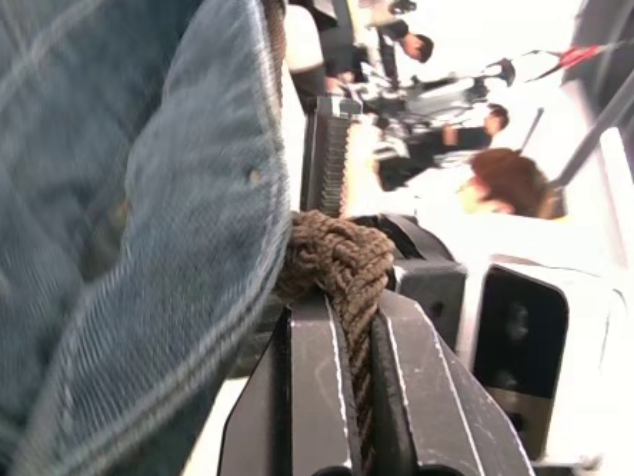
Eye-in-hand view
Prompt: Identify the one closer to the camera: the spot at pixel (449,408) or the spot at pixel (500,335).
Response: The spot at pixel (449,408)

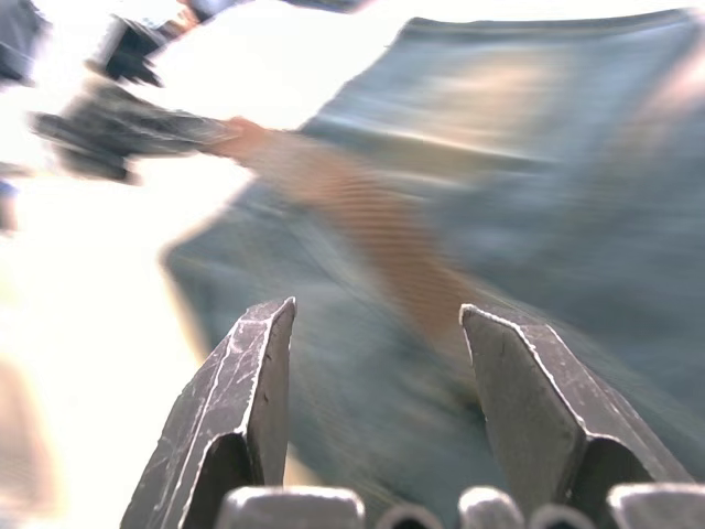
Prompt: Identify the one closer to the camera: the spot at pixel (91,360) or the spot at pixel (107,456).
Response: The spot at pixel (107,456)

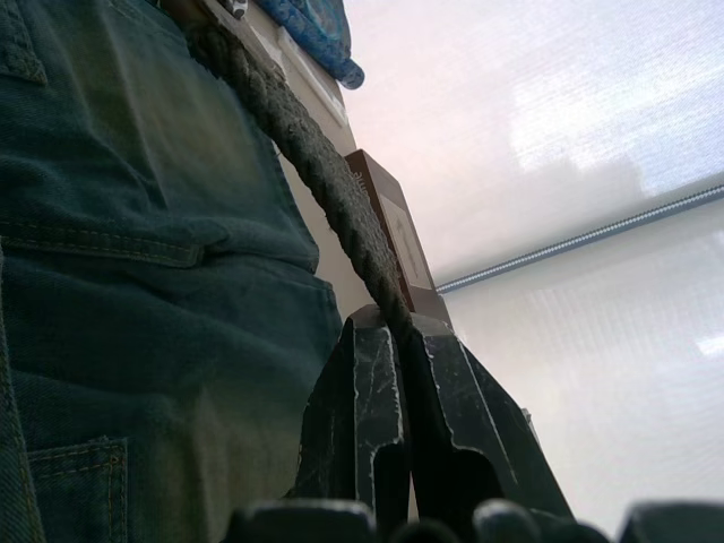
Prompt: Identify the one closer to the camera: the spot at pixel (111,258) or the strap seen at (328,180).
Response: The strap seen at (328,180)

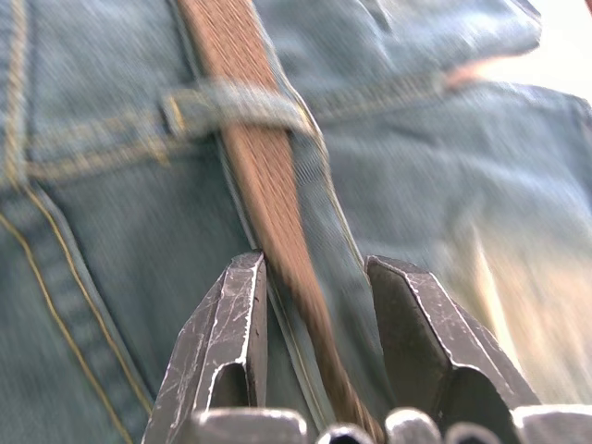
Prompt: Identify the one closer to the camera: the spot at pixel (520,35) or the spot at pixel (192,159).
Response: The spot at pixel (192,159)

